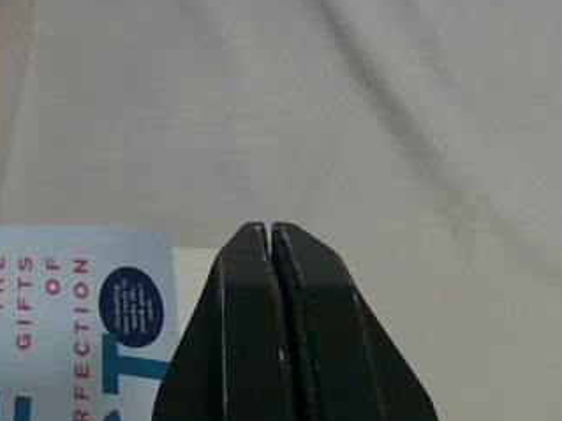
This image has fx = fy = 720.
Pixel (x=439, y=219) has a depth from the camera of 0.380 metres.
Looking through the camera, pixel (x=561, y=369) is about 0.342 metres away.
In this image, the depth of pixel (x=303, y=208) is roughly 0.389 metres.
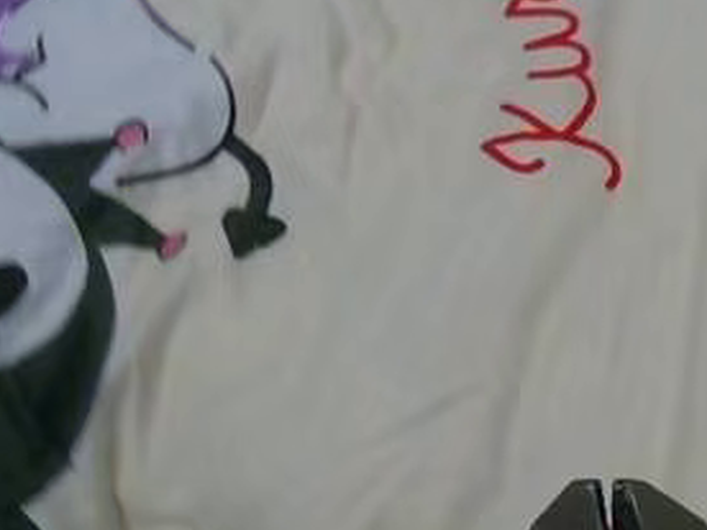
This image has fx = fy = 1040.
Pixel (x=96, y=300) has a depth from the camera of 0.352 metres.
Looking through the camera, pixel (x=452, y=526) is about 0.306 metres away.
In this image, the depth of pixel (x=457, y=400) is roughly 0.319 metres.
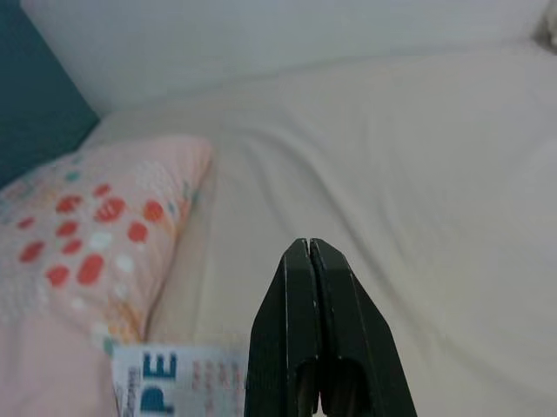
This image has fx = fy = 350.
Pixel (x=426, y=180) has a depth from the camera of 0.516 metres.
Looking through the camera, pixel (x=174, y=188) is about 0.547 metres away.
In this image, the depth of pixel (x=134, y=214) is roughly 0.480 metres.
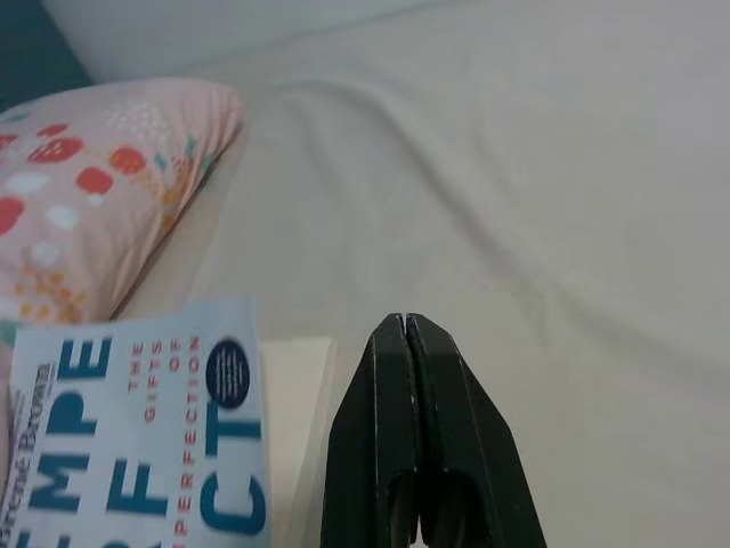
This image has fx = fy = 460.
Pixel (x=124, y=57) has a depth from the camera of 0.847 metres.
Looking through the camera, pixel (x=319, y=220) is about 0.392 metres away.
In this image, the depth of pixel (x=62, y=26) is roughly 0.815 metres.
